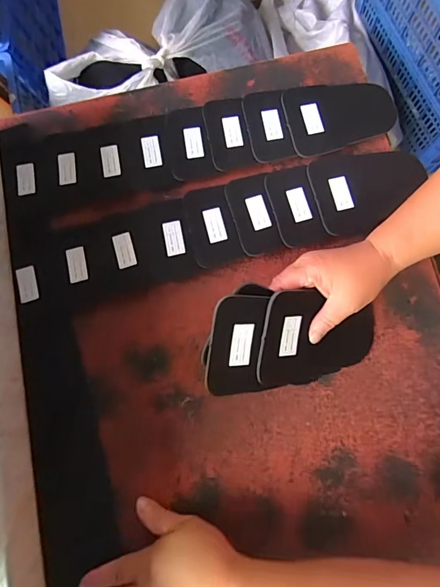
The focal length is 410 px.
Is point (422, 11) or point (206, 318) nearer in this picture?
point (206, 318)

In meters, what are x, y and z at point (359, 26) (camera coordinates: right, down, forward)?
(0.436, -0.839, 1.100)

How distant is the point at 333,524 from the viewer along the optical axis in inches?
17.69

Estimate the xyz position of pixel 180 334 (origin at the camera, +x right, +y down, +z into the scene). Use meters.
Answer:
(-0.041, 0.037, 0.477)

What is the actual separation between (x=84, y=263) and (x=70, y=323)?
0.221ft

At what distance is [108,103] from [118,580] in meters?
0.52

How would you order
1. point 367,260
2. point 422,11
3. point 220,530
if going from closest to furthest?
point 367,260 < point 220,530 < point 422,11

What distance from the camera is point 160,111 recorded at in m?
0.49

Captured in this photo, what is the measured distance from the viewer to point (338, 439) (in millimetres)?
455

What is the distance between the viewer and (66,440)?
0.48 m

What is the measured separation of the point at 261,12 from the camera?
112.7 cm

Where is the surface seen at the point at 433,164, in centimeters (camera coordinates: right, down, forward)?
(64.6, -39.9, 112.5)

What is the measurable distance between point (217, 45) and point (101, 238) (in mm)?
802

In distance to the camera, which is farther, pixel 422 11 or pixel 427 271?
pixel 422 11

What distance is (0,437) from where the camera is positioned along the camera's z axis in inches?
14.51

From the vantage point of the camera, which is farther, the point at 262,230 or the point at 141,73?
the point at 141,73

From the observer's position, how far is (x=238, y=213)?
1.528 ft

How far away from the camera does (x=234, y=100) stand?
47.2cm

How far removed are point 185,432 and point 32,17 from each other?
1.31m

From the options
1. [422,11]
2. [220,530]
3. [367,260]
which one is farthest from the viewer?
[422,11]

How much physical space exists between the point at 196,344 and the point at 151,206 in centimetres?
16.8

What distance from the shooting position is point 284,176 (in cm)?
46.1

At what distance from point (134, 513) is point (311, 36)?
1.30 meters
